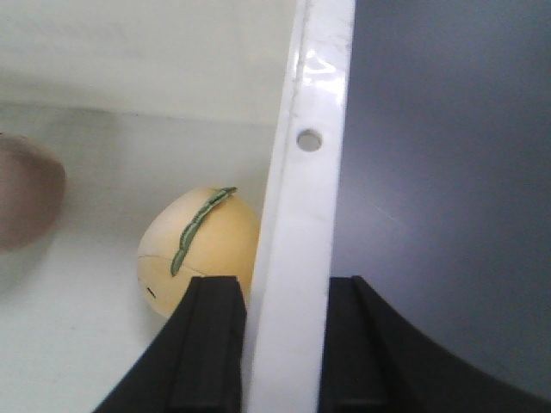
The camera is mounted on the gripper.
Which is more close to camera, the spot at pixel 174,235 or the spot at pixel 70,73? The spot at pixel 174,235
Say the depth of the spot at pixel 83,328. 0.293 m
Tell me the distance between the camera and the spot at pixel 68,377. 0.277 m
